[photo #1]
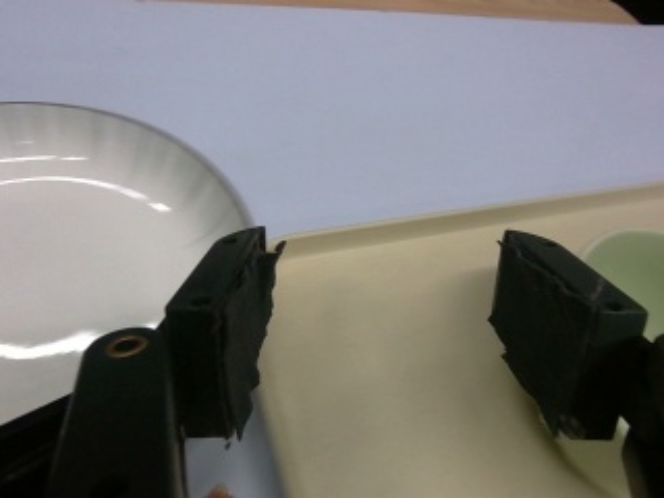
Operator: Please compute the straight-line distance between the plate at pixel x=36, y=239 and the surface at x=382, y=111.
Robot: 22.1 centimeters.
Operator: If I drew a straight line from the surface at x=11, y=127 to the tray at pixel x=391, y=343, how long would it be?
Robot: 19.9 centimeters.
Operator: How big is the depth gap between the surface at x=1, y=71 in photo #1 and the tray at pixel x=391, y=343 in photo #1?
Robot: 5.0 centimeters.
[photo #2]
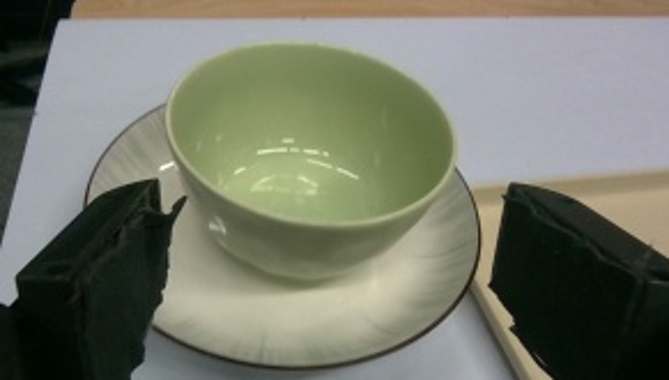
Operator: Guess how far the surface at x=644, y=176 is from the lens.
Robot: 31.8 centimeters.
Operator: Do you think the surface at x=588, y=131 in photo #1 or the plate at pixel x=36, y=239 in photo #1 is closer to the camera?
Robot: The plate at pixel x=36, y=239 in photo #1.
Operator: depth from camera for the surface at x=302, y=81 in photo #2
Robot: 25.9 centimeters.
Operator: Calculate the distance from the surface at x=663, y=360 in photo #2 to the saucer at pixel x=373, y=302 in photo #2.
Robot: 15.8 centimeters.
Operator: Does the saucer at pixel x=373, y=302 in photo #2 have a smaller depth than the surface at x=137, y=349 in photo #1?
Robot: No.
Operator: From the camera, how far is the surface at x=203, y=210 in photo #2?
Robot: 19.3 centimeters.
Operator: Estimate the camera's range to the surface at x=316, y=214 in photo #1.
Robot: 24.8 centimeters.
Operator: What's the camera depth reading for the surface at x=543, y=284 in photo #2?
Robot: 8.8 centimeters.
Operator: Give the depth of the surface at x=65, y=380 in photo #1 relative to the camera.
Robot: 17.2 centimeters.
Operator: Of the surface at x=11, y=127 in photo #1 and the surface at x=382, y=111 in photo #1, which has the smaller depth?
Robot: The surface at x=11, y=127 in photo #1.
